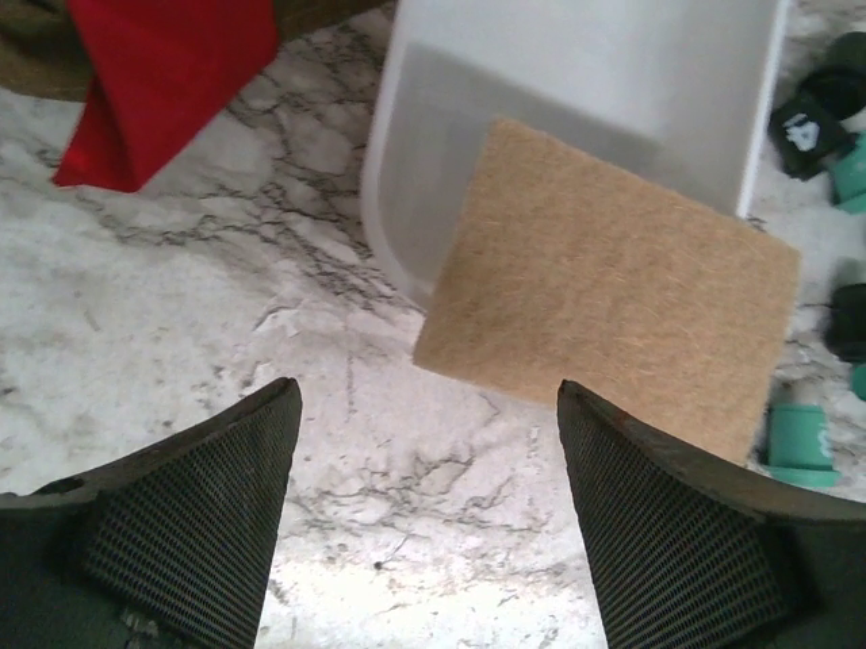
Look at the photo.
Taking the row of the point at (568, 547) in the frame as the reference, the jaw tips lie above it.
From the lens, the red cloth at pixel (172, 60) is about 0.194 metres away.
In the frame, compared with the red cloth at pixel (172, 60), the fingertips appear lower.
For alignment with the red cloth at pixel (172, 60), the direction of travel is left.
